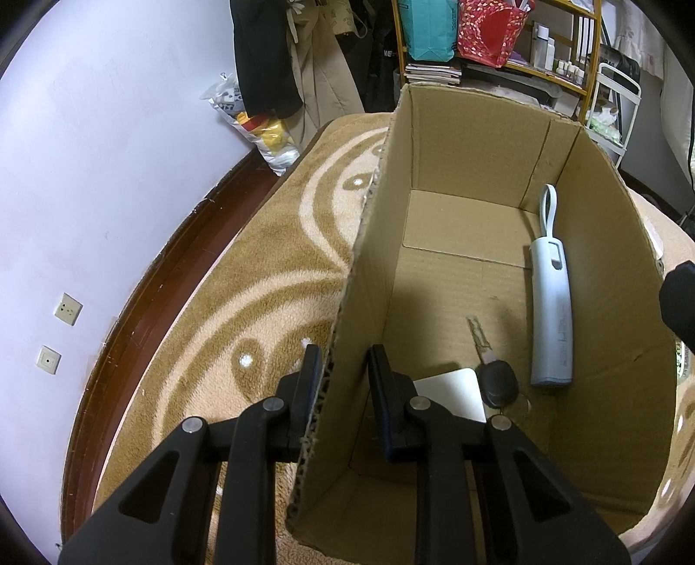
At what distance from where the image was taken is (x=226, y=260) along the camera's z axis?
0.263 metres

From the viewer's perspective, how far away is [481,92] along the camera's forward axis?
0.130 metres

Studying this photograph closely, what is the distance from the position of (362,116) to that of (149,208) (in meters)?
0.773

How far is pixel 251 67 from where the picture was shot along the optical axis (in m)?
0.586

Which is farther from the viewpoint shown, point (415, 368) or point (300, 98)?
point (300, 98)

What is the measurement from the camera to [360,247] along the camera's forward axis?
0.277 feet

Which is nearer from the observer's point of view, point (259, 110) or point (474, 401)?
point (474, 401)

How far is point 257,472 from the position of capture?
0.160 ft

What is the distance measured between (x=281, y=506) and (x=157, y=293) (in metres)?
0.988

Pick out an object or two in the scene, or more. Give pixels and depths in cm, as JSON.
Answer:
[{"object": "smooth pale-blue cylinder", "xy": [551, 313], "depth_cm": 13.6}, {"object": "flat white card", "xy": [452, 391], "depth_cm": 12.9}]

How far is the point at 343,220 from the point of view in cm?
25.2

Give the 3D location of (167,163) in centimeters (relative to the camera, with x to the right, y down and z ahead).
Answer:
(-60.5, -41.5, 70.5)

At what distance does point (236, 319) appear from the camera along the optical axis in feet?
0.720

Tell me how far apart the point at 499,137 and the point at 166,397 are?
354mm

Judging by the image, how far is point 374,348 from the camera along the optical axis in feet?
0.356

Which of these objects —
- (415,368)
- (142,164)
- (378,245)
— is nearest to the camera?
(378,245)

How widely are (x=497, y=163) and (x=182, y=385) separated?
327 mm

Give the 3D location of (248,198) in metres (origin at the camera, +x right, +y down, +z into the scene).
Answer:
(-0.394, -0.357, 1.024)
